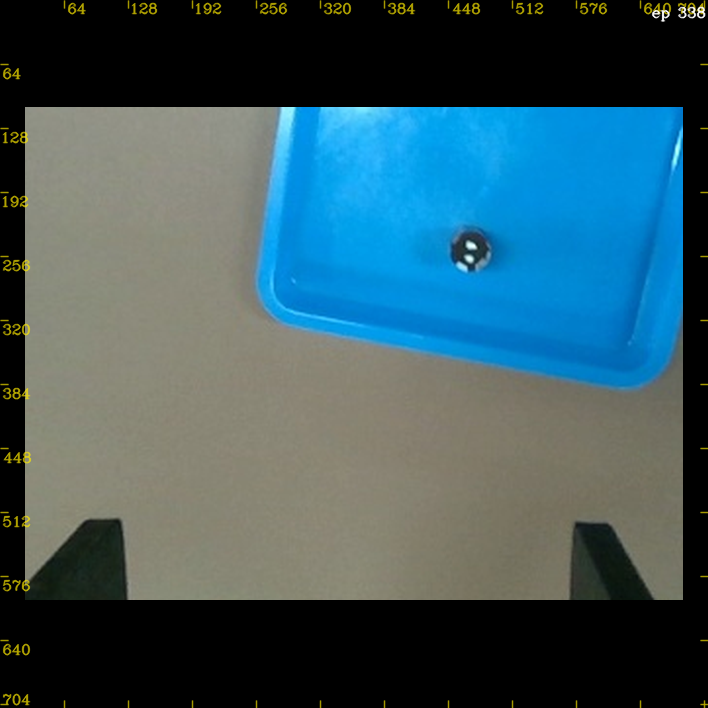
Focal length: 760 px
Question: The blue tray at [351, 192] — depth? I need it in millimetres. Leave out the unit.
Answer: 613

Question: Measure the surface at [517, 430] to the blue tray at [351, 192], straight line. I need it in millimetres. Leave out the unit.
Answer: 247

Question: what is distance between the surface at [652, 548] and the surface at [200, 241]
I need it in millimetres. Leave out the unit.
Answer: 474

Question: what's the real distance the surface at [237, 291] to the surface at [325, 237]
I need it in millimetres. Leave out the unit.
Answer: 90

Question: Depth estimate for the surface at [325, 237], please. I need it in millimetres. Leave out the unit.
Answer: 626

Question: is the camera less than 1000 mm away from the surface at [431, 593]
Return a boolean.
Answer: true

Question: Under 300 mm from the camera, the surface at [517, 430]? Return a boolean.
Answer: false

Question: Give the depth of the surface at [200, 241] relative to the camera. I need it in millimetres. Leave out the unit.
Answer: 641

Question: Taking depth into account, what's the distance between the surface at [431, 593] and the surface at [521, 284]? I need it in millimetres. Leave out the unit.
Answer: 296

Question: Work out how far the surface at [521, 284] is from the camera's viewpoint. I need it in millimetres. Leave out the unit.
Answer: 616

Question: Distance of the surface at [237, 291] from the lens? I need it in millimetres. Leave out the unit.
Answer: 650

